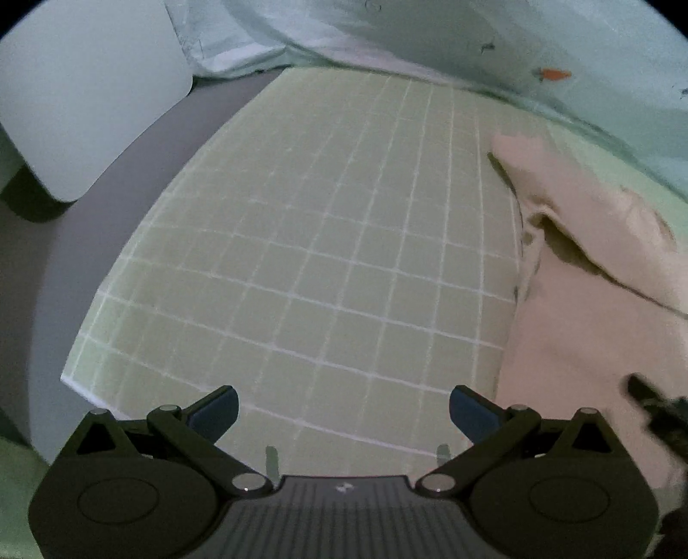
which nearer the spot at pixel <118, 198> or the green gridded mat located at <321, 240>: green gridded mat located at <321, 240>
